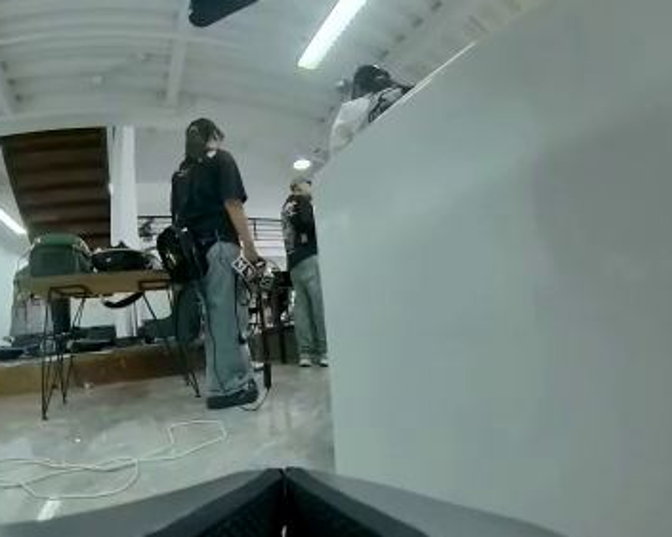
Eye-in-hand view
Range to the surface at 468,192? Give it in feet.
0.7
how far away is the surface at 308,341 from the surface at 96,425
Give it in feet.
5.7
Camera-to-surface at 336,297 range? Give it in feet.
1.2
